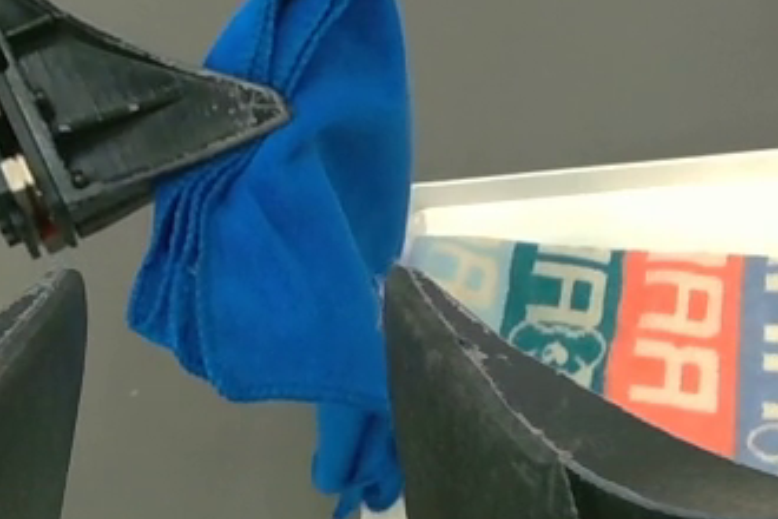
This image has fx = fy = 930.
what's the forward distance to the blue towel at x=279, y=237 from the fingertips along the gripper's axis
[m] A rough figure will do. It's 0.09 m.
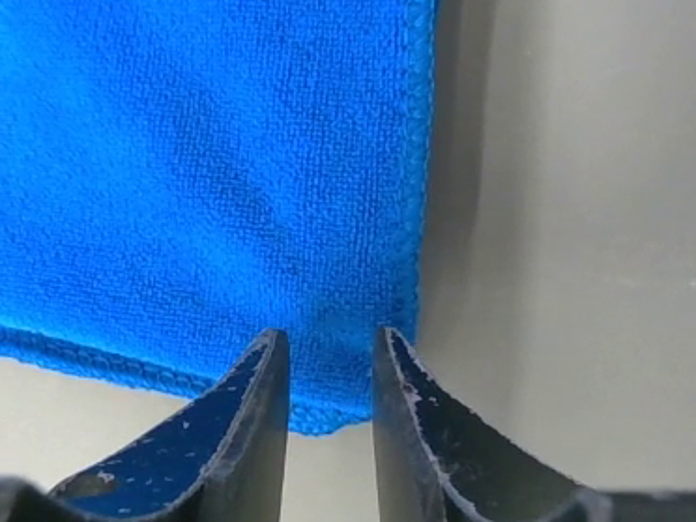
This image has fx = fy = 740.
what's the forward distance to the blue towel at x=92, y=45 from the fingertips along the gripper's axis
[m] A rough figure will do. It's 0.06 m.
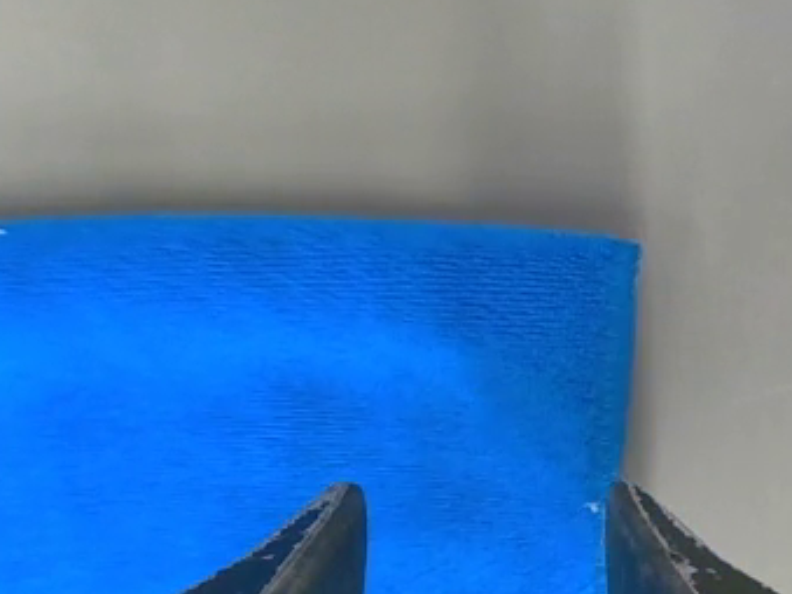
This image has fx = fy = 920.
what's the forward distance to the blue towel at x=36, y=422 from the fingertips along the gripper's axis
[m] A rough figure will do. It's 0.04 m.
